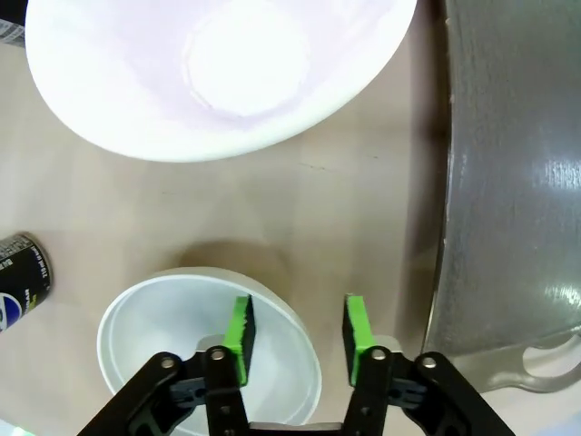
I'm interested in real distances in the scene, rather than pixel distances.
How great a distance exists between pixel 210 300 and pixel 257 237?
0.139 ft

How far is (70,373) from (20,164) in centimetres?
16.0

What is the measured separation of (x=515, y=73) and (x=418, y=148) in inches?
3.30

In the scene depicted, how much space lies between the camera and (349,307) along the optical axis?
13.2cm

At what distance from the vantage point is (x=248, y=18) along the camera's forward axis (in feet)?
0.480

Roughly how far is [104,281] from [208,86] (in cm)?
13.1

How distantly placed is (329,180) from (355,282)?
0.060 meters

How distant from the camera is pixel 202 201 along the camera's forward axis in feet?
0.558

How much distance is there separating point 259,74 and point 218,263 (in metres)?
0.103

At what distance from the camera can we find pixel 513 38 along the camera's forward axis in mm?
147

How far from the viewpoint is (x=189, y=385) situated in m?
0.091

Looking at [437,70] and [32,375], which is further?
[32,375]

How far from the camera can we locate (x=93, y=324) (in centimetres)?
18.7

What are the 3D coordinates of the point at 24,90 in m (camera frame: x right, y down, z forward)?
(-0.176, -0.087, 0.148)

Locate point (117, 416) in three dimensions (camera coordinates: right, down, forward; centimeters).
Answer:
(-4.8, 5.1, 6.9)

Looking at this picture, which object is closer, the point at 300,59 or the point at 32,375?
the point at 300,59

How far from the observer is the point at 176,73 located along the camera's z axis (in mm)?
146

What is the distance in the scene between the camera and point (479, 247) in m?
0.177

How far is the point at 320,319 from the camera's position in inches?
7.40

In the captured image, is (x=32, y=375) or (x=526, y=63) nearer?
(x=526, y=63)

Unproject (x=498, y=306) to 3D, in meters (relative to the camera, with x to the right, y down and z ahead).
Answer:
(0.137, 0.055, 0.188)
